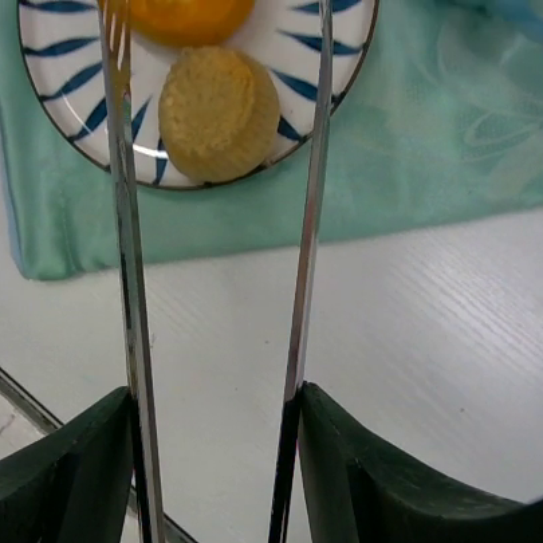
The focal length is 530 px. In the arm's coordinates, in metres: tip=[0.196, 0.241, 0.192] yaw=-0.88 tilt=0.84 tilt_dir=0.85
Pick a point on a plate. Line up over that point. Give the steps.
Plate: at (59, 30)
Where the gripper would land: (277, 344)
Error right in the image: about -0.122 m
Error up in the image: about 0.183 m
Image right, in the arm's axes = (cos(yaw), sin(yaw)) = (cos(-0.88), sin(-0.88)) = (0.637, -0.771)
Image up, in the arm's axes = (-sin(yaw), cos(yaw)) = (0.771, 0.637)
Move = error right * image right + error up * image up = -0.122 * (0.637, -0.771) + 0.183 * (0.771, 0.637) = (0.063, 0.211) m
Target = tip + move = (0.196, 0.241) + (0.063, 0.211) = (0.259, 0.452) m
Length of the move = sqrt(0.063^2 + 0.211^2) = 0.220 m
Lined up before moving (within 0.02 m)? 0.220 >= 0.02, so no
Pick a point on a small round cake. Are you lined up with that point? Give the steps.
Small round cake: at (220, 110)
Where the gripper would land: (277, 344)
Error right in the image: about -0.022 m
Error up in the image: about 0.118 m
Image right, in the arm's axes = (cos(yaw), sin(yaw)) = (cos(-0.88), sin(-0.88)) = (0.637, -0.771)
Image up, in the arm's axes = (-sin(yaw), cos(yaw)) = (0.771, 0.637)
Move = error right * image right + error up * image up = -0.022 * (0.637, -0.771) + 0.118 * (0.771, 0.637) = (0.077, 0.092) m
Target = tip + move = (0.196, 0.241) + (0.077, 0.092) = (0.273, 0.333) m
Length of the move = sqrt(0.077^2 + 0.092^2) = 0.120 m
Lined up (within 0.02 m)? 0.120 >= 0.02, so no
